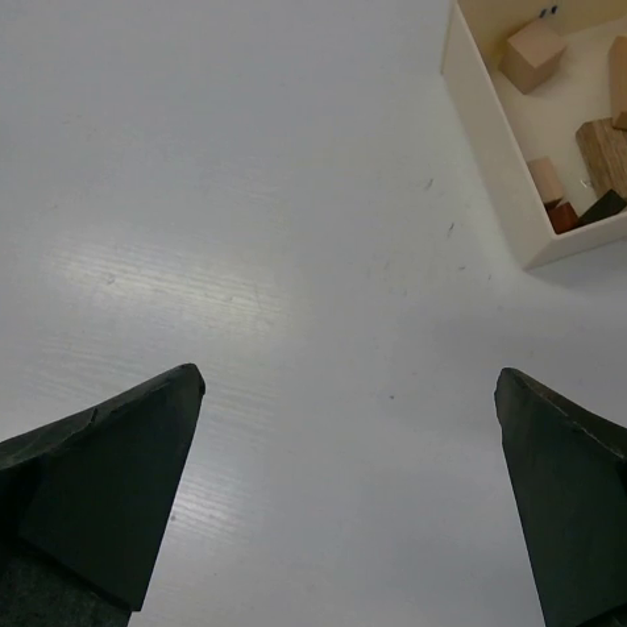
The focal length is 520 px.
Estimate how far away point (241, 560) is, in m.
0.328
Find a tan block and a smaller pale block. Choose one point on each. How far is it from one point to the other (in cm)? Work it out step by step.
Tan block: pixel (534, 53), depth ≈ 35.2 cm
Smaller pale block: pixel (552, 191), depth ≈ 33.2 cm
Offset across the image ≈ 10.0 cm
Depth offset = 35.2 - 33.2 = 2.0 cm
Distance = √(offset across the image² + depth offset²) = √(10.0² + 2.0²) = 10.2 cm
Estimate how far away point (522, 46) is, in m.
0.353
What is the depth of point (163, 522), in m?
0.125
